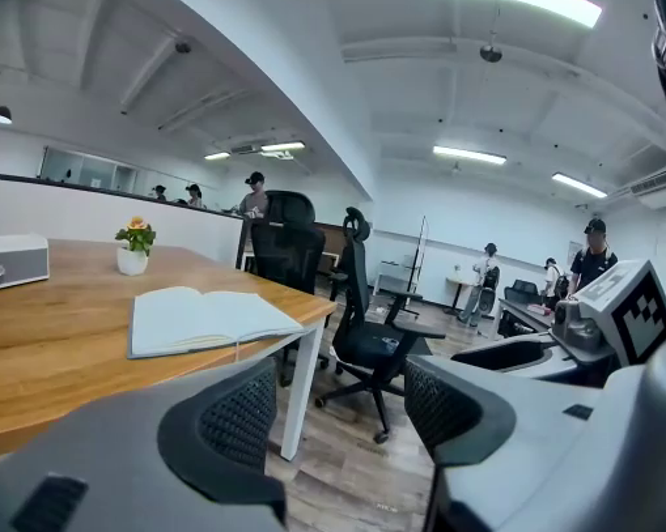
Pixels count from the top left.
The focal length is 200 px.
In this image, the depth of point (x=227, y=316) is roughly 1 foot.
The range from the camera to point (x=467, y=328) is 10 feet.
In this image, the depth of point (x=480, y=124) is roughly 8 feet.
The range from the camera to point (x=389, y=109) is 9 feet.
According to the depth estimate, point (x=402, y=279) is 14 feet from the camera.
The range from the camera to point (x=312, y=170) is 16 feet.
